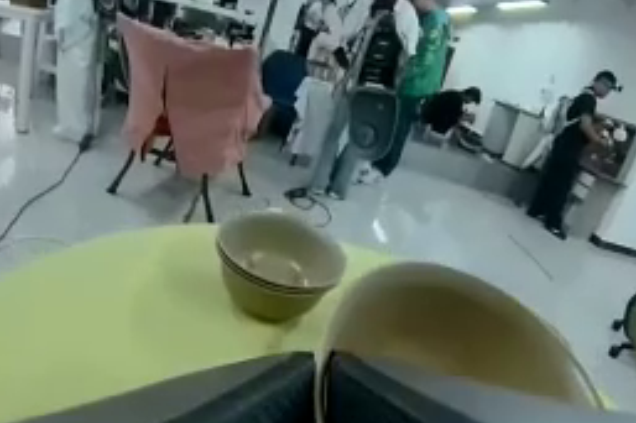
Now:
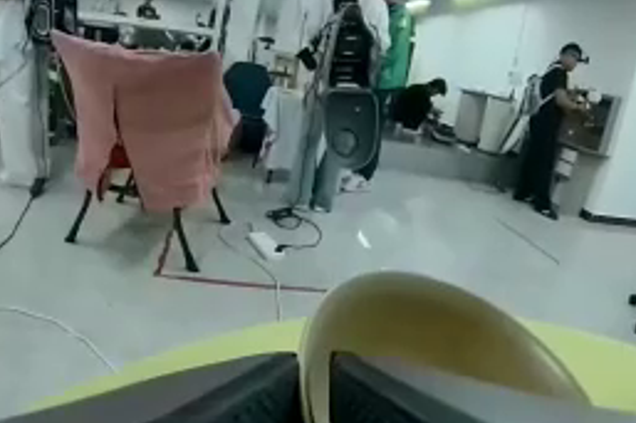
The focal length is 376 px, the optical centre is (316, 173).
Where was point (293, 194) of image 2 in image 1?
[310, 177]
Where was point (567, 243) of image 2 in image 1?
[572, 264]
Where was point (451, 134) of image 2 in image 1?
[478, 143]
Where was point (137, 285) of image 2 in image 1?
[165, 238]
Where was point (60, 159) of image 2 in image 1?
[108, 120]
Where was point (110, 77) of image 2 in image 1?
[162, 60]
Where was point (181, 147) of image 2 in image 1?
[216, 124]
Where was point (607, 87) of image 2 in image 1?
[634, 118]
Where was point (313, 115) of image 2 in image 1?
[338, 108]
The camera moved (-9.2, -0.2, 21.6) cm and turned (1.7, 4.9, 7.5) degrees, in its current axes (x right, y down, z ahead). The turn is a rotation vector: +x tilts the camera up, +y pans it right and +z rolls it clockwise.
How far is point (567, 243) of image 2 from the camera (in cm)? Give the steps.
Match in image 1: (572, 264)
Lens distortion: too large to triangulate
Depth by eye ≈ 267.7 cm
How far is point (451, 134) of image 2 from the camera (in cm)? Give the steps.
Match in image 1: (478, 143)
Lens distortion: too large to triangulate
Depth by eye ≈ 514.5 cm
